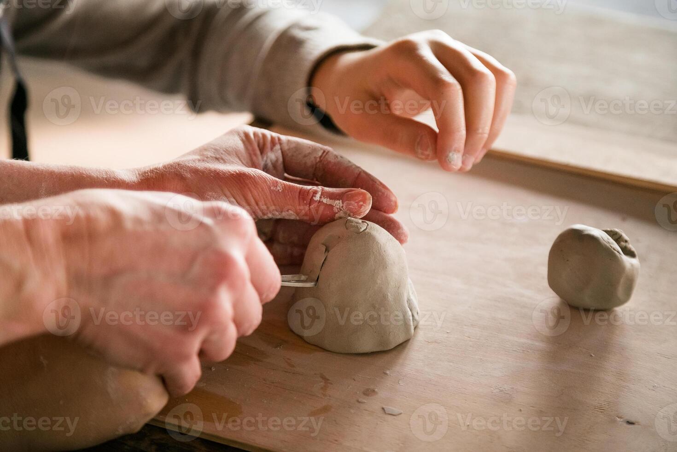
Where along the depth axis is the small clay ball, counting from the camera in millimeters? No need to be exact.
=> 455 mm
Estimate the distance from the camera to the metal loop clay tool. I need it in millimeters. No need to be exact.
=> 444 mm
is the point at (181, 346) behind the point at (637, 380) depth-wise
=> no
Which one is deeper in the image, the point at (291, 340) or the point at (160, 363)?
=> the point at (291, 340)
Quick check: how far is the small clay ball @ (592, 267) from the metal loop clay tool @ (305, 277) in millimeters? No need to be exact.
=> 158 mm
